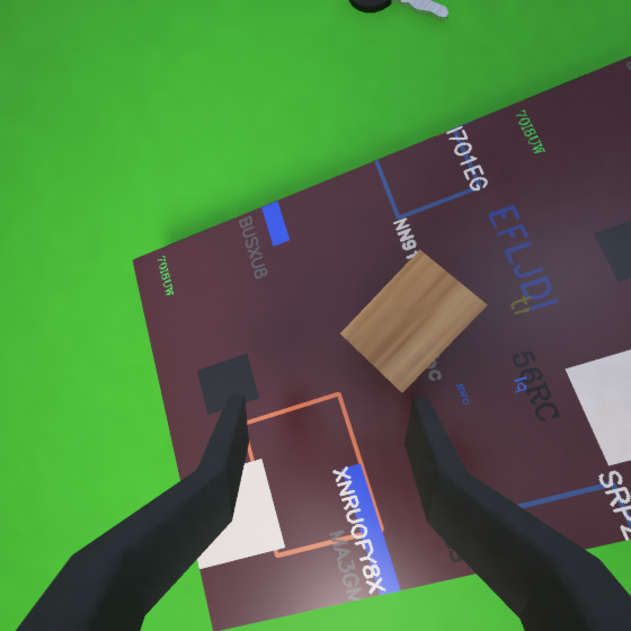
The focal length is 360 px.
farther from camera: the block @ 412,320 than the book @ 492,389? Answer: no
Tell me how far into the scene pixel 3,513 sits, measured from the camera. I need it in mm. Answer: Somewhere near 195 mm.
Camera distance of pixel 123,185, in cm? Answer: Around 21.0 cm.
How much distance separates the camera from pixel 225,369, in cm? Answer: It's about 15.3 cm away.
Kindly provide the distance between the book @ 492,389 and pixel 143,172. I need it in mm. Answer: About 210 mm.
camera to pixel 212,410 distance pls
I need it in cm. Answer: The depth is 15.2 cm.
